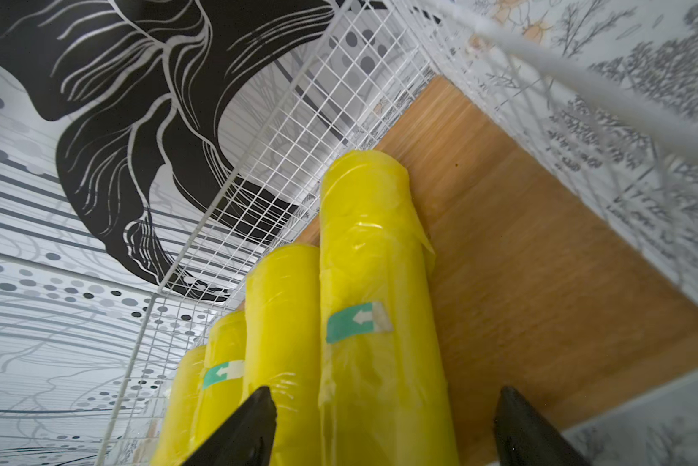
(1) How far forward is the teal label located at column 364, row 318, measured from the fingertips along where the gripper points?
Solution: 0.015 m
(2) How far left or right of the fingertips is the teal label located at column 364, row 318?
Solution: 0.008 m left
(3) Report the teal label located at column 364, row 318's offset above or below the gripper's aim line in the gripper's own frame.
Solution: 0.020 m up
